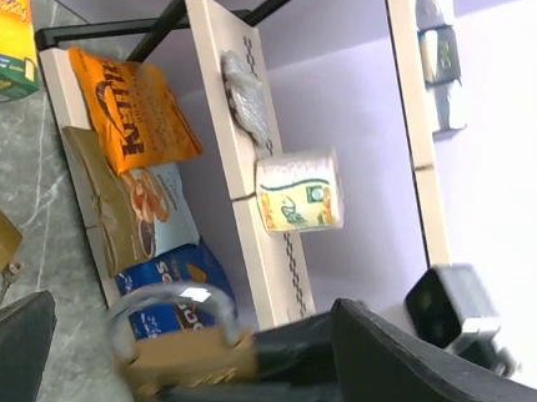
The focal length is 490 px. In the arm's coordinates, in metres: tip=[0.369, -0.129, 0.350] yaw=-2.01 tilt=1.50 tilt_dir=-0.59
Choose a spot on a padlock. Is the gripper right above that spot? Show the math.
Padlock: at (187, 352)
Where the gripper would land: left of the image
Gap right in the image ≈ 0.079 m
Gap up in the image ≈ 0.014 m
Image right, in the arm's axes = (cos(yaw), sin(yaw)) = (cos(-2.01), sin(-2.01)) = (-0.425, -0.905)
Image up, in the arm's axes = (-sin(yaw), cos(yaw)) = (0.905, -0.425)
Move = gap right × image right + gap up × image up = 0.079 × (-0.425, -0.905) + 0.014 × (0.905, -0.425) = (-0.021, -0.077) m
Target = tip + move = (0.369, -0.129) + (-0.021, -0.077) = (0.348, -0.206) m
Distance to move = √((-0.021)² + (-0.077)²) = 0.080 m
Lined up (within 0.02 m)? 0.080 ≥ 0.02, so no
